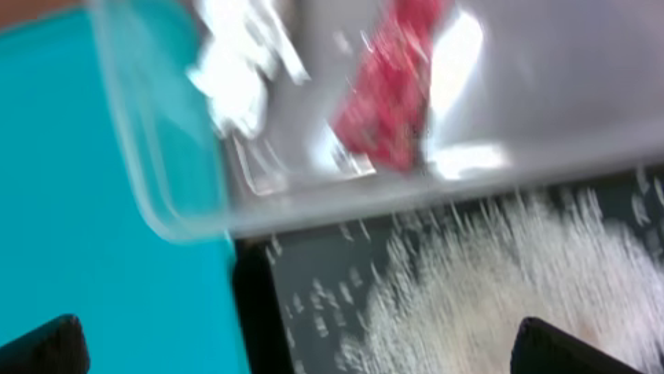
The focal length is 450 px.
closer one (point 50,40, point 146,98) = point 146,98
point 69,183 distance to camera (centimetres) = 33.8
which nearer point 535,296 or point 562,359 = point 562,359
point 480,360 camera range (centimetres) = 27.1
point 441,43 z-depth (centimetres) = 26.4
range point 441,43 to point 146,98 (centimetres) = 16.9
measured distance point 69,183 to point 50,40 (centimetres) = 11.4
